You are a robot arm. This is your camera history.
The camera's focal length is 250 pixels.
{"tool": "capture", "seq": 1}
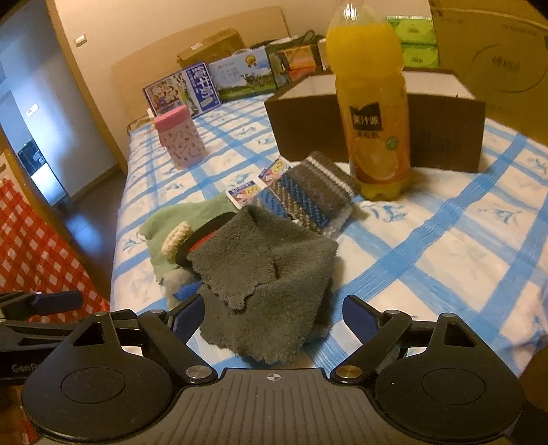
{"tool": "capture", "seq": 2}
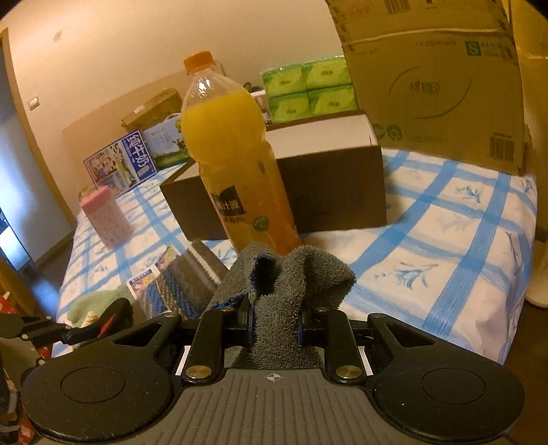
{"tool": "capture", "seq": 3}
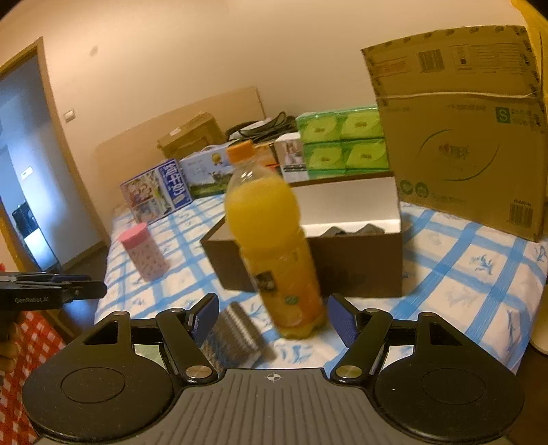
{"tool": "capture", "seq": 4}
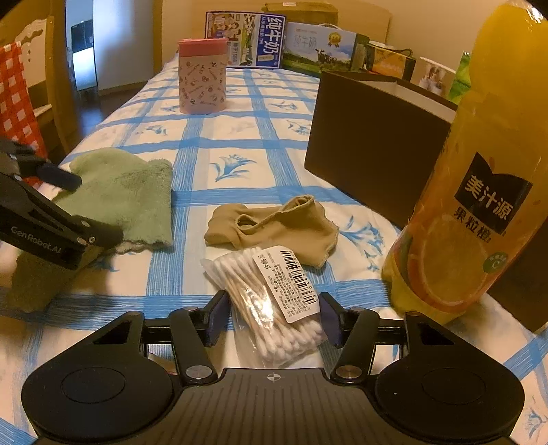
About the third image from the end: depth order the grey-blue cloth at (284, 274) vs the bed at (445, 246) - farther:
The bed.
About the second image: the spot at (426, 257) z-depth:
26.2 cm.
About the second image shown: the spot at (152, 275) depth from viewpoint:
34.4 cm.
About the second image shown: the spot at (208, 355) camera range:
6.5 cm.
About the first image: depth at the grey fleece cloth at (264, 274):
21.1 cm.
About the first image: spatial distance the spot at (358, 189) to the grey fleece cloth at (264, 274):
14.7 cm.
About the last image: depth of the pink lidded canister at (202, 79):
35.1 cm.
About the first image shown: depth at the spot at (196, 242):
28.9 cm.
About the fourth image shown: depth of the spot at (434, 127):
16.1 cm.
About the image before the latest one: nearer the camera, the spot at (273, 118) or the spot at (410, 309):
The spot at (410, 309).
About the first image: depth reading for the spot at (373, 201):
31.4 cm.
